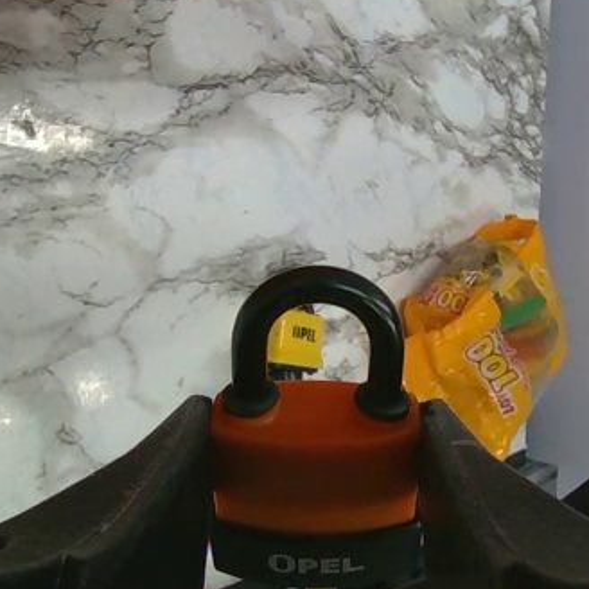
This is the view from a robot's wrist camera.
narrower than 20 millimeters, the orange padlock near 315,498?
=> Nope
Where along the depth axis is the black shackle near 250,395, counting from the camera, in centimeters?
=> 13.3 centimeters
